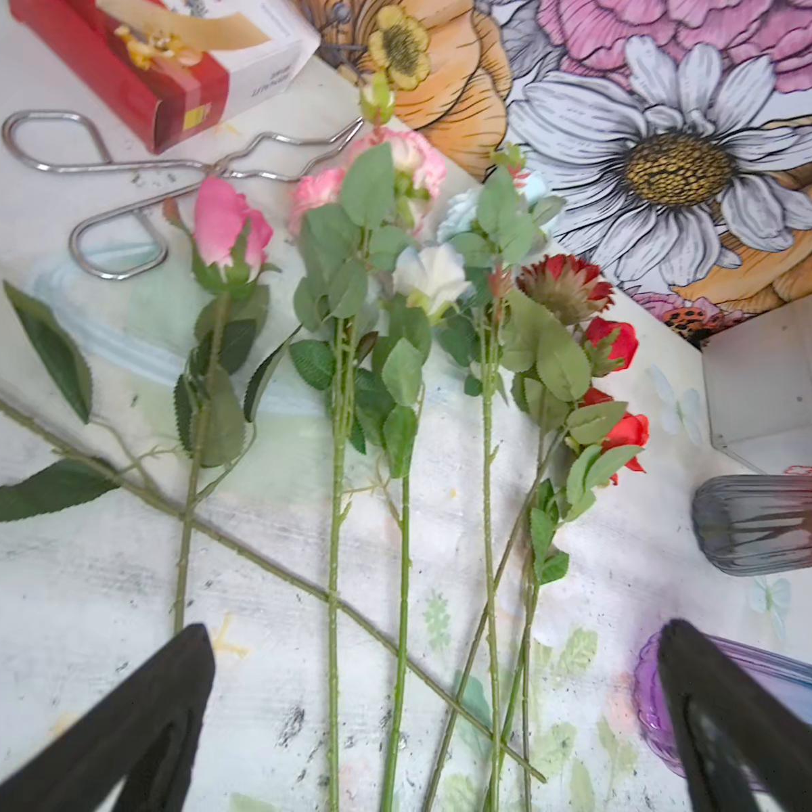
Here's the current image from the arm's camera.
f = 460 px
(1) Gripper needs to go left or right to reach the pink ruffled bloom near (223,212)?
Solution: Left!
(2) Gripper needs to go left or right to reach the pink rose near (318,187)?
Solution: Left!
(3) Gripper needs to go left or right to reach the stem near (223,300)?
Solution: Left!
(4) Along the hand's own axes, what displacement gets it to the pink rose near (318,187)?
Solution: It's 0.083 m left, 0.065 m up and 0.270 m forward.
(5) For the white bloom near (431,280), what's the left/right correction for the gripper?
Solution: 0.008 m left or so.
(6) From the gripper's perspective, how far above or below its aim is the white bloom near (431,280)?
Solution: Just 0.006 m up.
